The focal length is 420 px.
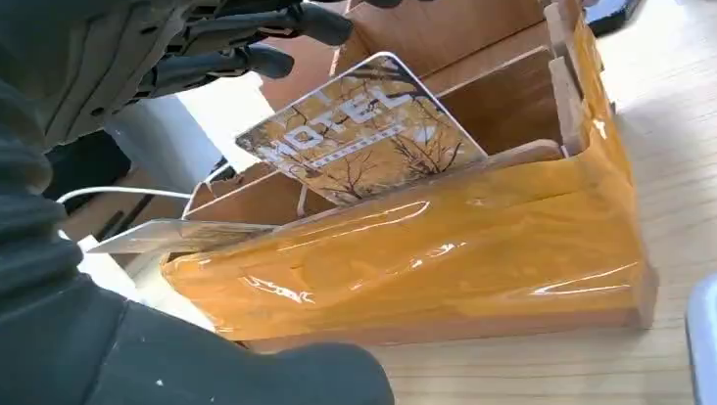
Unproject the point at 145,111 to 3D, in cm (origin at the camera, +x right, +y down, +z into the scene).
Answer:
(-33.9, -14.6, 66.5)

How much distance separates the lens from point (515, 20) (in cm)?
20.3

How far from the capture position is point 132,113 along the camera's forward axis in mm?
675

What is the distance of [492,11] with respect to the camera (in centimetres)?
20.3

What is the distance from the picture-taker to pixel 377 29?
219 millimetres

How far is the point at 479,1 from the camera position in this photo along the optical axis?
20.2 centimetres

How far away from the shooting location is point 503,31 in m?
0.207

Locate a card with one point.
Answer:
(363, 140)

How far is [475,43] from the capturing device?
0.212m

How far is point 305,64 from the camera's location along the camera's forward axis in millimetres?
272
